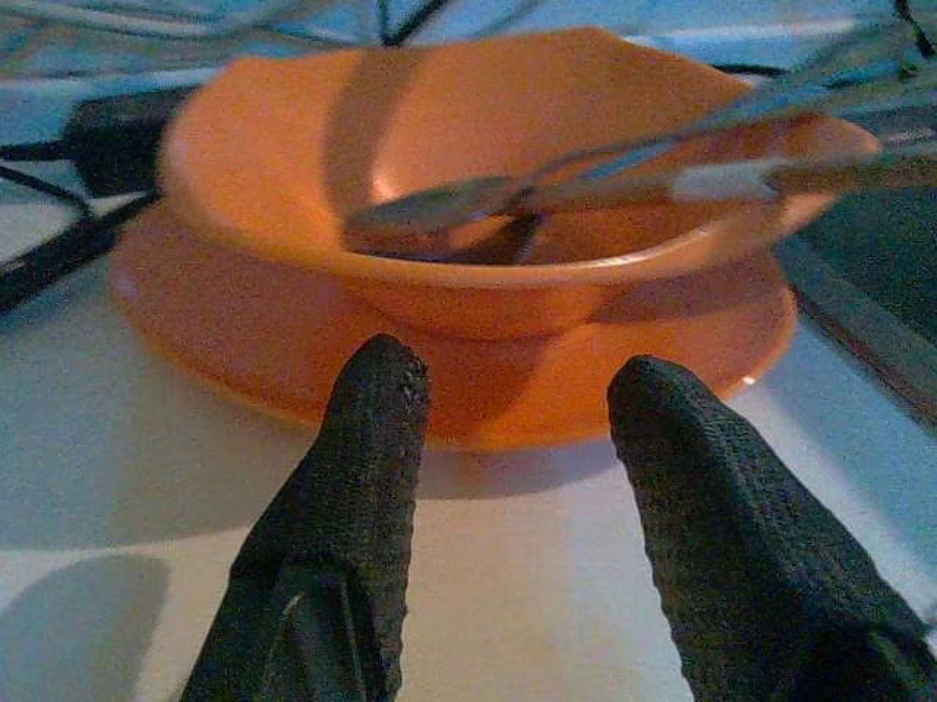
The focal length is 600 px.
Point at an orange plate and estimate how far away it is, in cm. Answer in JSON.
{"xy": [519, 391], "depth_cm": 16.3}
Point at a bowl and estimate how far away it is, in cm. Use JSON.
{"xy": [287, 145], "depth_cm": 19.7}
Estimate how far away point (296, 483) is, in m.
0.07
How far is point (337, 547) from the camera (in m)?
0.06
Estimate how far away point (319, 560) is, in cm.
6.0
